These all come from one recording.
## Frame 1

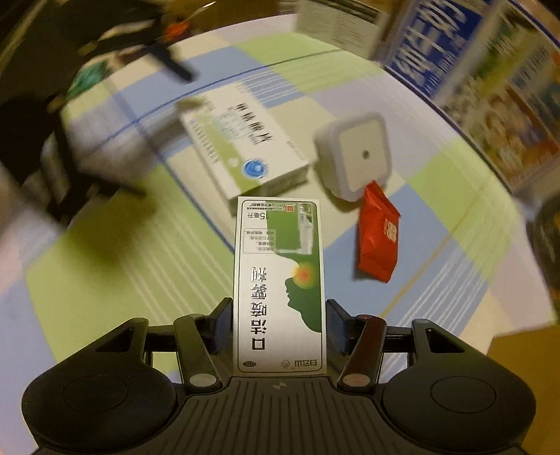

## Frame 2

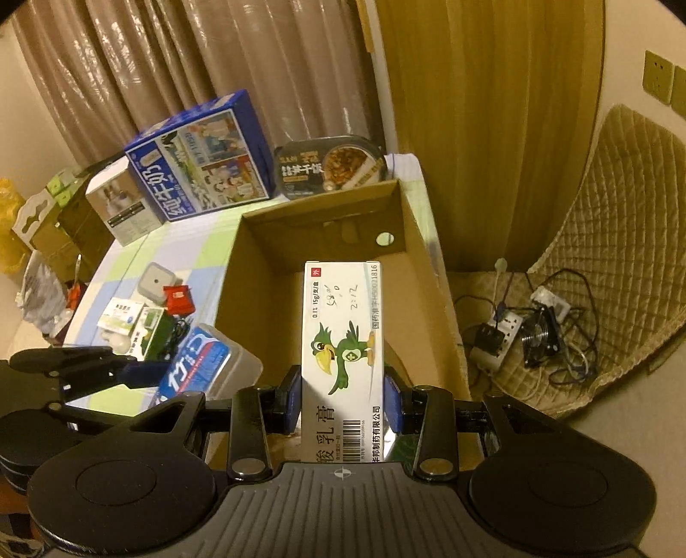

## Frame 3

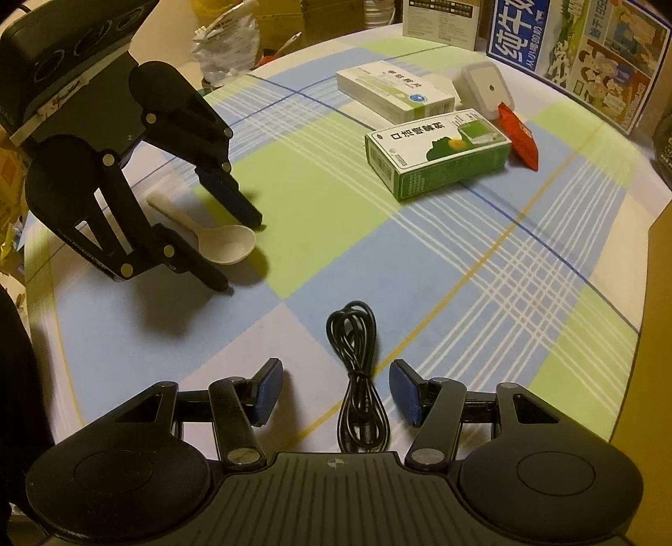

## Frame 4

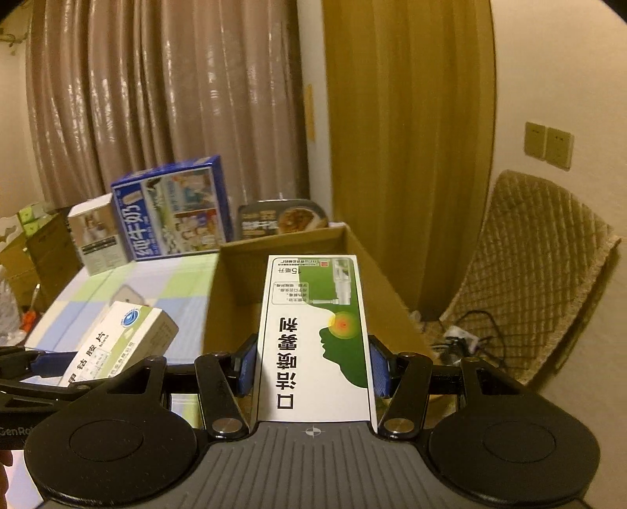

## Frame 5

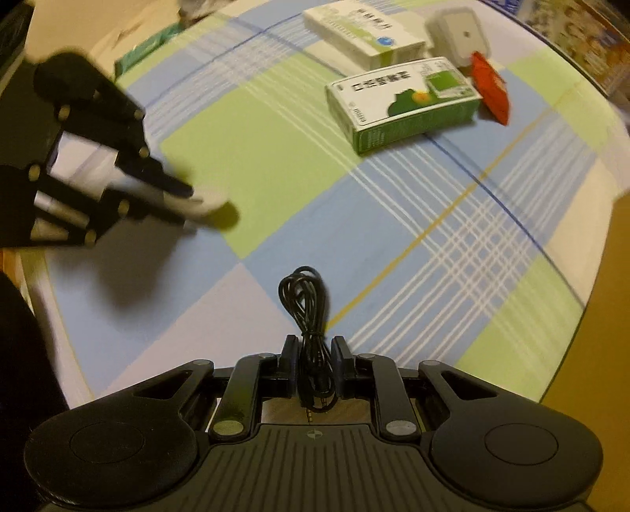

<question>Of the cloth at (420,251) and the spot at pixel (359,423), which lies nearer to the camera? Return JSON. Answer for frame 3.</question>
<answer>{"answer": "spot at pixel (359,423)"}</answer>
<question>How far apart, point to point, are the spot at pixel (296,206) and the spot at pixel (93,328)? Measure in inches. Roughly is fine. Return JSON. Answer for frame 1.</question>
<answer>{"answer_in": 6}</answer>
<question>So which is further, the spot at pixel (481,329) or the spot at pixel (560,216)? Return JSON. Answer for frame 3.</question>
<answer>{"answer": "spot at pixel (560,216)"}</answer>
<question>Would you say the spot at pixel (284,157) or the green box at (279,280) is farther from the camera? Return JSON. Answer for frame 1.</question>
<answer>{"answer": "spot at pixel (284,157)"}</answer>
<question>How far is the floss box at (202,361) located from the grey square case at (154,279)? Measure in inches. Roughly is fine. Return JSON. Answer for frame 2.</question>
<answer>{"answer_in": 15}</answer>
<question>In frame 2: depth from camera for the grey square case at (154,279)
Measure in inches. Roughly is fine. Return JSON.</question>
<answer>{"answer_in": 19}</answer>
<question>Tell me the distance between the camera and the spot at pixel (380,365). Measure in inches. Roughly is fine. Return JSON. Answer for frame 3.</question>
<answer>{"answer_in": 6}</answer>
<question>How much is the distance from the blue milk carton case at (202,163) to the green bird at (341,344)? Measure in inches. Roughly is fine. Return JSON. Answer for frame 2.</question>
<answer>{"answer_in": 21}</answer>
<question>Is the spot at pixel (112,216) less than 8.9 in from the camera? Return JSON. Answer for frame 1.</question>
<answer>{"answer": true}</answer>
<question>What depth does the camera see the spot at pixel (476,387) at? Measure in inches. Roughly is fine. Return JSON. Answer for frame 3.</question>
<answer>{"answer_in": 6}</answer>
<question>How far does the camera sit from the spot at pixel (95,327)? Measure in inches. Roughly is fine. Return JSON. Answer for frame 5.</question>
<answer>{"answer_in": 8}</answer>
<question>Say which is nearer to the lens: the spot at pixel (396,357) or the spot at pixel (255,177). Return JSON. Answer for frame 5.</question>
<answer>{"answer": "spot at pixel (396,357)"}</answer>
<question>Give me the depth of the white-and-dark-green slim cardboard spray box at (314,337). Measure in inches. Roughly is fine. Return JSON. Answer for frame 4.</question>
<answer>{"answer_in": 5}</answer>
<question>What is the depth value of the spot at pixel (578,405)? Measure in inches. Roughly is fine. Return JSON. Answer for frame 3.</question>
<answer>{"answer_in": 5}</answer>
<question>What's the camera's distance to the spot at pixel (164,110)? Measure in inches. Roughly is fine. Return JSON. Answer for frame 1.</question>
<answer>{"answer_in": 8}</answer>
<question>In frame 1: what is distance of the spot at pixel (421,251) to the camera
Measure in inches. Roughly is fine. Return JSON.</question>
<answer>{"answer_in": 8}</answer>
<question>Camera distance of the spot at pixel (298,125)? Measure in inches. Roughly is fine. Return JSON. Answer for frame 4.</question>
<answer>{"answer_in": 51}</answer>
